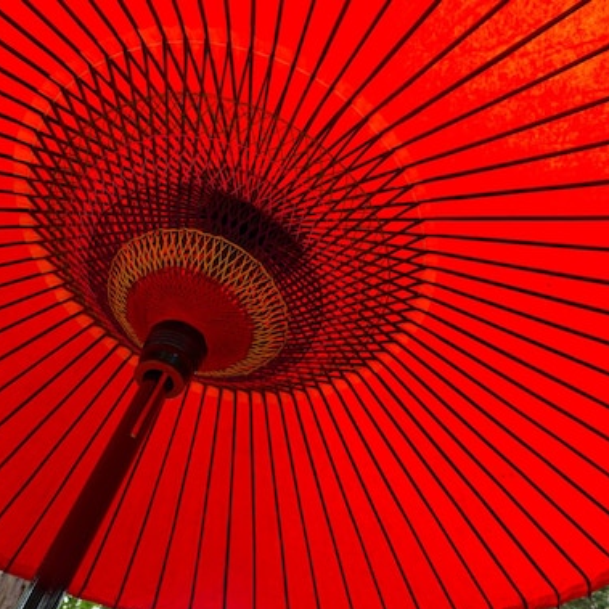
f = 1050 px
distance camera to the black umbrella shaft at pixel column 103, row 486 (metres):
1.40
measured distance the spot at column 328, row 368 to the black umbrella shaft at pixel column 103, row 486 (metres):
0.48
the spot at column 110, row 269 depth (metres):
1.61
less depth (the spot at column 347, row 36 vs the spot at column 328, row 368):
spot at column 347, row 36
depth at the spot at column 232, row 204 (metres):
1.57
